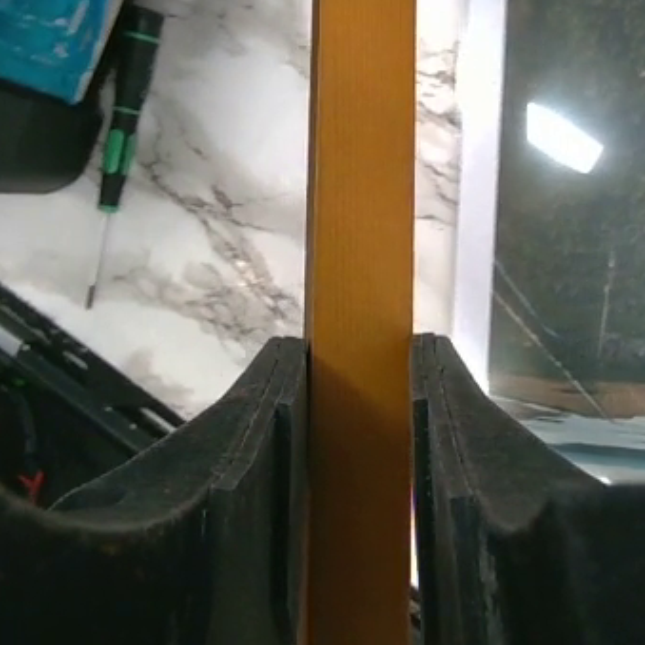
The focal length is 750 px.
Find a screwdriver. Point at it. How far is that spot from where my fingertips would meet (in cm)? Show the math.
Where the fingertips would meet: pixel (364, 354), depth ~ 14.9 cm
Screwdriver: pixel (137, 31), depth ~ 35.0 cm
Forward = object depth - fingertip depth = 35.0 - 14.9 = 20.1 cm
Right of the fingertips ~ -11.5 cm
Down from the fingertips ~ -12.5 cm
Total distance = sqrt(forward**2 + right**2 + down**2) = sqrt(20.1**2 + (-11.5)**2 + (-12.5)**2) = 26.3 cm
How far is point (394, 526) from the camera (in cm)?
12.8
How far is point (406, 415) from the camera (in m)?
0.132
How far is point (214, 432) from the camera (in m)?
0.093
